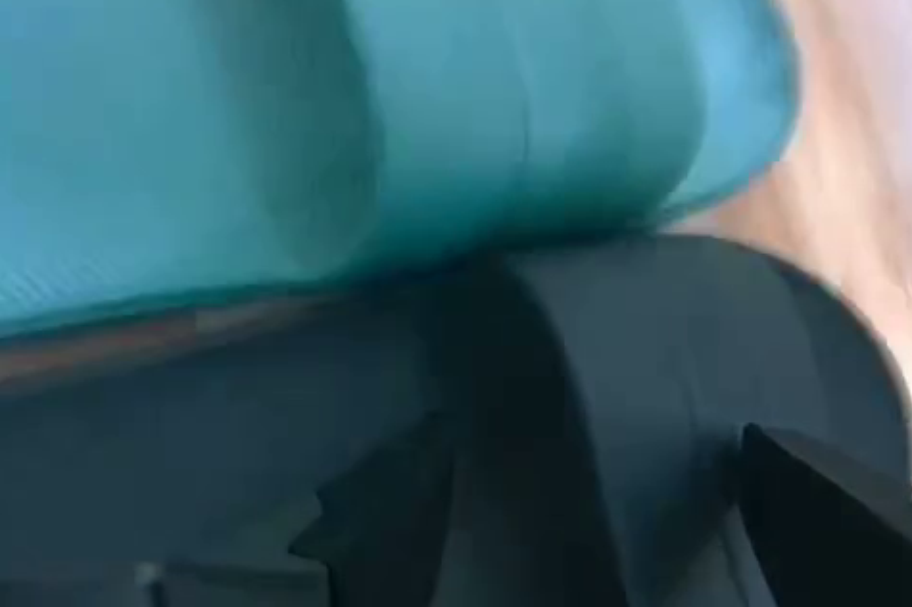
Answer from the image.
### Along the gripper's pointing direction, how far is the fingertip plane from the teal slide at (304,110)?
2.1cm

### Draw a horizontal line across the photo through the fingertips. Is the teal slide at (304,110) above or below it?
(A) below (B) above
B

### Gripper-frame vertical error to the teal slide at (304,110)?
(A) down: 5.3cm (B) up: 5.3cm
B

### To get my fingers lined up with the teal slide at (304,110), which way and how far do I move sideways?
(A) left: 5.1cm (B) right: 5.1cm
A

